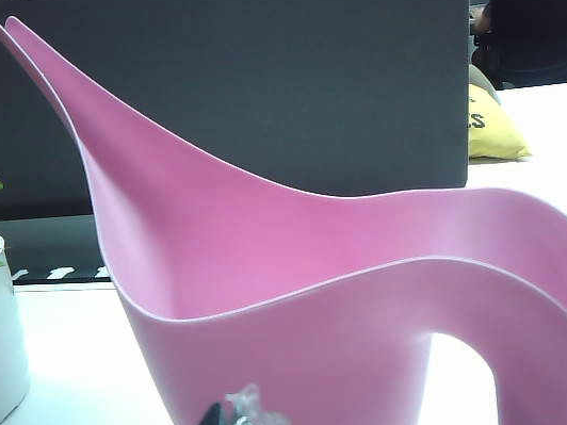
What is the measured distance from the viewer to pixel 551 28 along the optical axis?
8.270 feet

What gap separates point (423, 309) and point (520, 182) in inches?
24.50

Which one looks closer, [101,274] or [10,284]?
[10,284]

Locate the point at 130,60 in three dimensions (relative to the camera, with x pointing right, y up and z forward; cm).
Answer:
(-19.9, 19.8, 63.2)

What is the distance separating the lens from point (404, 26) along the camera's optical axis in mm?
541

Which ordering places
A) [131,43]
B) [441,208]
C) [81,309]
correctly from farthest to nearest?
[131,43] → [81,309] → [441,208]

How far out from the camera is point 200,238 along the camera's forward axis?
0.872 ft

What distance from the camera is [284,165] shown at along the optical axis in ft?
2.09

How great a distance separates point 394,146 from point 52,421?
0.46m

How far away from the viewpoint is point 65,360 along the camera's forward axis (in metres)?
0.46

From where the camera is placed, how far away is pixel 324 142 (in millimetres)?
613

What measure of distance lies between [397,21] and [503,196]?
1.390ft

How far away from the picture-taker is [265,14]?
0.57m

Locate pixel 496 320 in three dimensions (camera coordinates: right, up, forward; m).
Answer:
(0.062, -0.031, 0.142)

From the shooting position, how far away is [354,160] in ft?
2.02

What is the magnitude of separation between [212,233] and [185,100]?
41.0 centimetres

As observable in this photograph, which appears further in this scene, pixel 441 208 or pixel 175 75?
pixel 175 75

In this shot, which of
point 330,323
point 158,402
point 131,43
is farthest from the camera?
point 131,43

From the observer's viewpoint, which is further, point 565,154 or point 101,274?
point 565,154

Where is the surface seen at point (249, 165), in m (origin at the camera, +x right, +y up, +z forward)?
(-0.045, 0.063, 0.648)

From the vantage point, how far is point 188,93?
63.0cm

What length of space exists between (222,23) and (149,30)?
0.10 meters
